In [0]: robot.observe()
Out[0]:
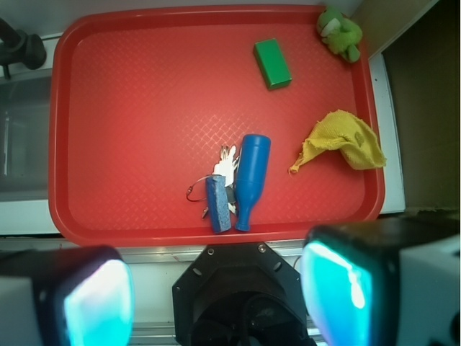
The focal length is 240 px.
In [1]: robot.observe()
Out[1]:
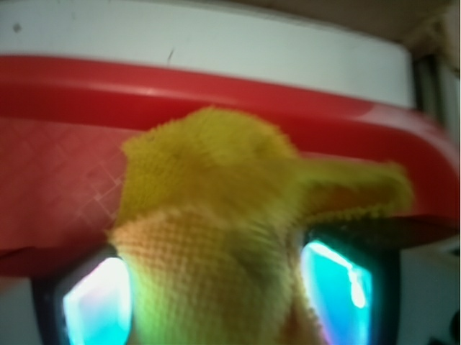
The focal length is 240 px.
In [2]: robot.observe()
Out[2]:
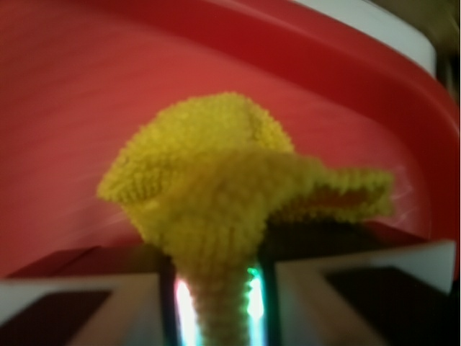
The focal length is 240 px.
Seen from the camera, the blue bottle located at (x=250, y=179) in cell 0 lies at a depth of 0.287 metres.
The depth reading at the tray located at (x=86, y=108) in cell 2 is 0.107 metres.
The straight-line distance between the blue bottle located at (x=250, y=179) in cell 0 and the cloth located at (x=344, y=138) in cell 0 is 0.127 metres.
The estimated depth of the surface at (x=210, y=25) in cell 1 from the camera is 0.119 metres.
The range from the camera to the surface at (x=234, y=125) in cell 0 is 0.317 metres.
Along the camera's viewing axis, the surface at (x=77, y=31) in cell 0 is 0.304 metres out.
